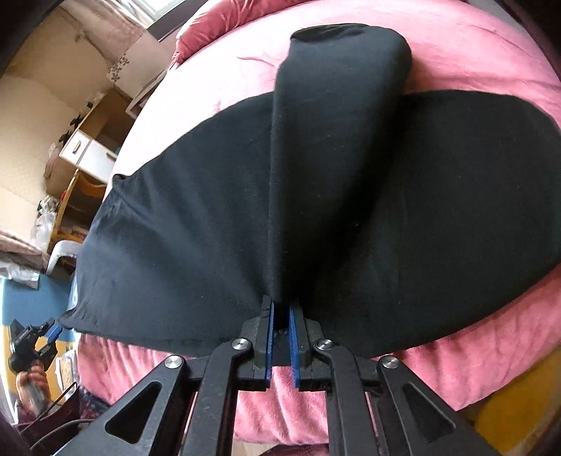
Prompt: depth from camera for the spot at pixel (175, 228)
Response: 197 millimetres

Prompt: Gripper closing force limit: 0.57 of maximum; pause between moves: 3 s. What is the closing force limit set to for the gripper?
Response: The closing force limit is set to 0.57 of maximum.

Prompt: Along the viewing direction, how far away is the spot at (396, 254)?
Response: 115 millimetres

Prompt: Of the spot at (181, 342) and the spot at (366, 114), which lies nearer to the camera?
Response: the spot at (366, 114)

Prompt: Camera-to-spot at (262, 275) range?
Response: 140 millimetres

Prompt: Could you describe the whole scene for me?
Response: A black two-jaw gripper is over a dark piece of fabric spread on a pink, shiny-looking padded cover. Part of the fabric is folded over itself in a long strip. In the background at the left there is wooden furniture with white drawers, and a hand holding a dark device is visible near the left edge.

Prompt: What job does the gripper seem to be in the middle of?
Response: It seems to be handling or folding a piece of dark cloth.

